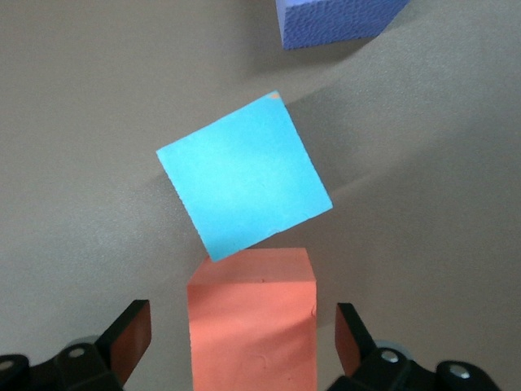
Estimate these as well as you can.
1. With the orange block @ x=252, y=300 as the fixed target, is the purple cube @ x=308, y=22 moved down or up in the image?
down
2. Does the light blue block @ x=242, y=175 come in narrower than 2 centimetres? Return a boolean.
false
3. On screen, must the purple cube @ x=308, y=22 move down or up to reach the light blue block @ x=242, y=175?
down
